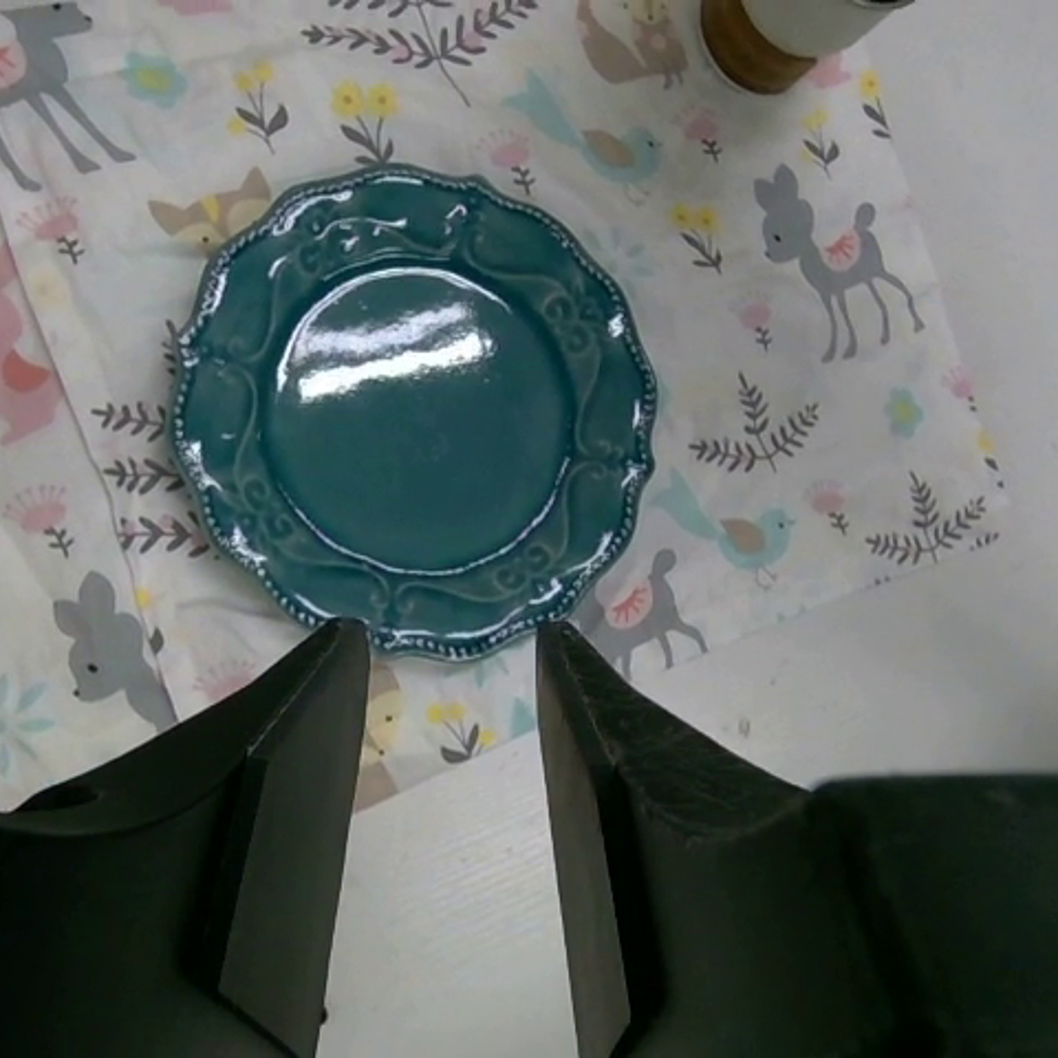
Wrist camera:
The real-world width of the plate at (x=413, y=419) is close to 19.8 centimeters.
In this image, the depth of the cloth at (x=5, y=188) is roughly 32.9 centimeters.
